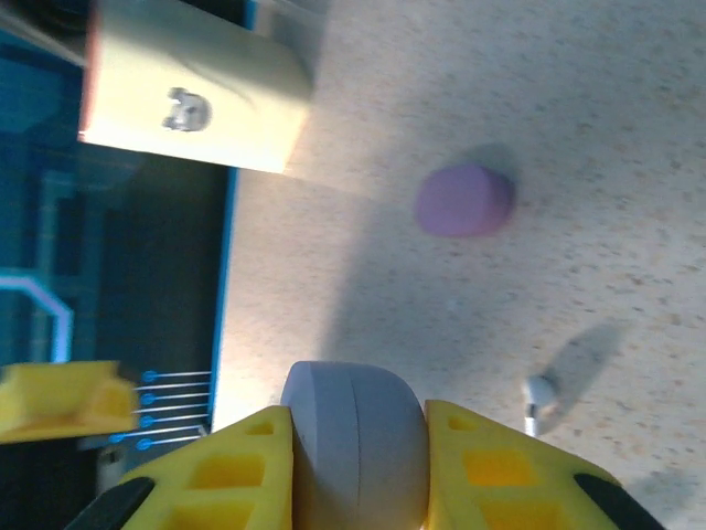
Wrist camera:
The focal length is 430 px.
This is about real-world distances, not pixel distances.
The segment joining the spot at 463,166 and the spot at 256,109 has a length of 274 millimetres.
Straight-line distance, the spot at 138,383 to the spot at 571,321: 649 millimetres.
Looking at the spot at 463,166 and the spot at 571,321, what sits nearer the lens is the spot at 571,321.
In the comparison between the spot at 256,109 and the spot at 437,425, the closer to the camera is the spot at 437,425.
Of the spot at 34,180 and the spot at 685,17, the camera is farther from the spot at 34,180.
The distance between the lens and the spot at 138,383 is 662 millimetres.
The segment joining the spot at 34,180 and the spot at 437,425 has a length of 677 millimetres.
